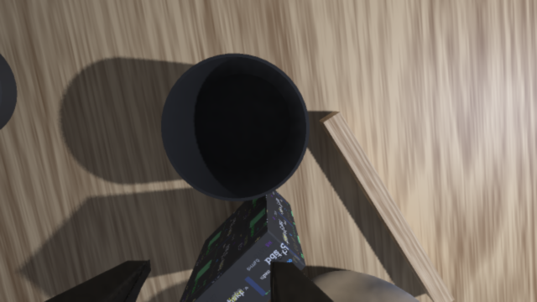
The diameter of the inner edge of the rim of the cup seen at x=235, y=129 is 4 inches.
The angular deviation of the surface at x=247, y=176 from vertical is 5°.
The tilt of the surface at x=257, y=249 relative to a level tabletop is 1°.
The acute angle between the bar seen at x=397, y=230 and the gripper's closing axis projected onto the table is 56°.
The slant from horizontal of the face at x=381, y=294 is 84°.
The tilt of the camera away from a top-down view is 8°.
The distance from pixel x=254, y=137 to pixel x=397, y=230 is 6 inches.
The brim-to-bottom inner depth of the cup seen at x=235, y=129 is 3 inches.
